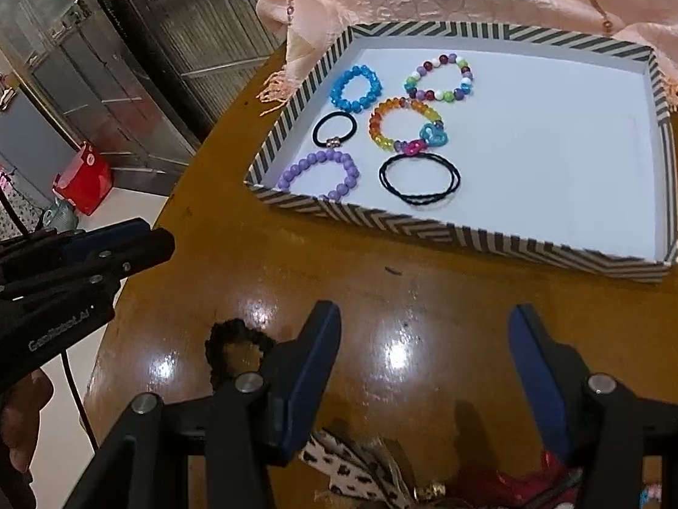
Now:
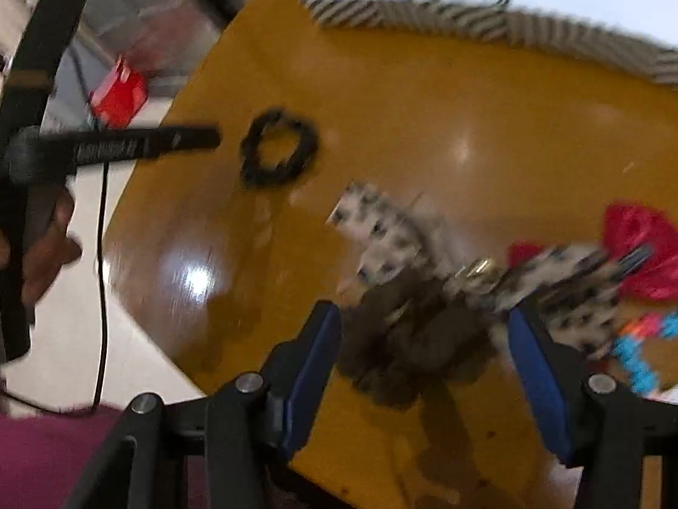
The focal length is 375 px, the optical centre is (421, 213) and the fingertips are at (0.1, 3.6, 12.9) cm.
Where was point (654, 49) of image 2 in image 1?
[609, 258]
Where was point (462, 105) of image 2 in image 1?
[410, 324]
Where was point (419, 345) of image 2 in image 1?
out of view
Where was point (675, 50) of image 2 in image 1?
[632, 259]
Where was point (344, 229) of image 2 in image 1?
[313, 467]
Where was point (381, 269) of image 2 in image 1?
[348, 487]
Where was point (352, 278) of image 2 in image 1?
[326, 492]
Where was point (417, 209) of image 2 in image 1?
[373, 440]
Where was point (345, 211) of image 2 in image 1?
[312, 454]
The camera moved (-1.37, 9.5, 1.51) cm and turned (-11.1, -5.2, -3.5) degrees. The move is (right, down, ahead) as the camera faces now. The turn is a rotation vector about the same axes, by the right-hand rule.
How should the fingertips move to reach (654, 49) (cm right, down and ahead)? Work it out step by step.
Match in image 1: (609, 258)
Lens distortion: too large to triangulate
Depth by eye ≈ 18.0 cm
Right of the camera ≈ 14.2 cm
Down from the camera ≈ -10.0 cm
Offset = (right, down, depth) − fingertips = (14.2, -10.0, 18.0) − (0.1, 3.6, 12.9) = (14.1, -13.6, 5.1) cm
Between the fingers? no
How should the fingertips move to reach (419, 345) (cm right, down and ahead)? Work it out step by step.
Match in image 1: out of view, so can't triangulate
Depth by eye ≈ 14.9 cm
Right of the camera ≈ -0.1 cm
Down from the camera ≈ 5.5 cm
Offset = (right, down, depth) − fingertips = (-0.1, 5.5, 14.9) − (0.1, 3.6, 12.9) = (-0.2, 1.9, 2.0) cm
Between the fingers? no
